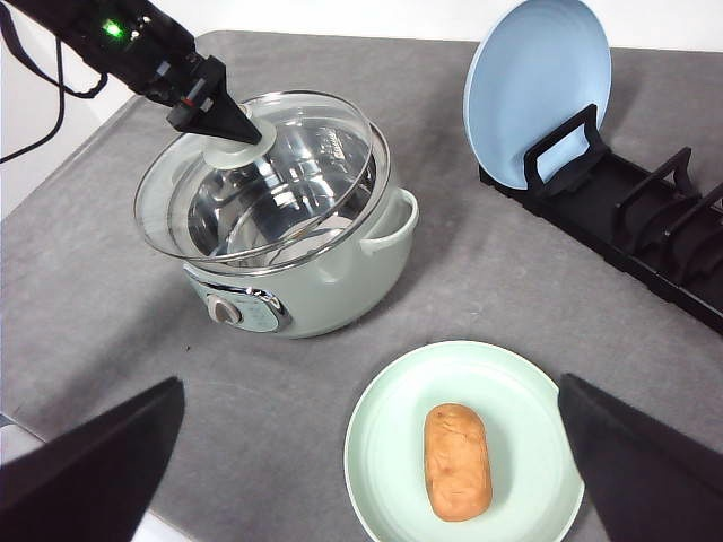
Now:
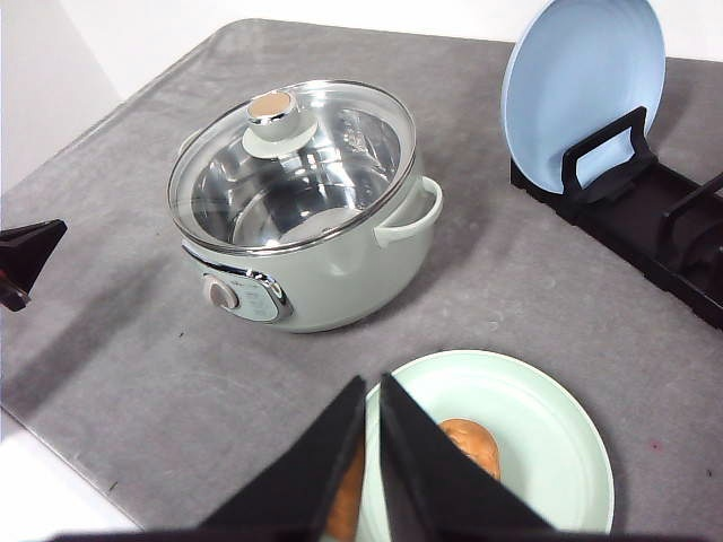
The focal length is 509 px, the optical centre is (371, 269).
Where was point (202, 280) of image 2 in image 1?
[206, 300]
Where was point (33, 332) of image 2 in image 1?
[46, 358]
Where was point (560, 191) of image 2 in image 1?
[525, 187]
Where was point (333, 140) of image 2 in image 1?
[312, 153]
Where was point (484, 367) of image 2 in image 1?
[467, 355]
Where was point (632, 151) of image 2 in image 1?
[587, 144]
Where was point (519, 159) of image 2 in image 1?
[484, 162]
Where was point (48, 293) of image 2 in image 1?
[56, 320]
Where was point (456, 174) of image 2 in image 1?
[430, 175]
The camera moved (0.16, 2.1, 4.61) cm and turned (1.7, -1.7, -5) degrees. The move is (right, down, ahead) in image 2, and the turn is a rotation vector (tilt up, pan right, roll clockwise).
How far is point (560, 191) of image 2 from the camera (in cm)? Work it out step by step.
Match in image 1: (525, 187)
Lens distortion: small
Without the rotation = (525, 187) rotated by (-1.7, 1.7, 5) degrees = (547, 216)
Parallax in y = 216 - 191 = 25 px
Pixels from centre = 216 - 269 = -53 px
Depth = (focal length × move down - pixels from centre × move ahead) / parallax = (509 × 2.1 - (-53) × 4.61) / 25 = (1068.9 - (-244.33)) / 25 = 1313.23 / 25 = 52.5 cm
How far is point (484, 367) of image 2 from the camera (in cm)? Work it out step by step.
Match in image 1: (467, 355)
Lens distortion: small
Without the rotation = (467, 355) rotated by (-1.7, 1.7, 5) degrees = (475, 380)
Parallax in y = 380 - 367 = 13 px
Pixels from centre = 380 - 269 = 111 px
Depth = (focal length × move down - pixels from centre × move ahead) / parallax = (509 × 2.1 - 111 × 4.61) / 13 = (1068.9 - 511.71) / 13 = 557.19 / 13 = 42.9 cm
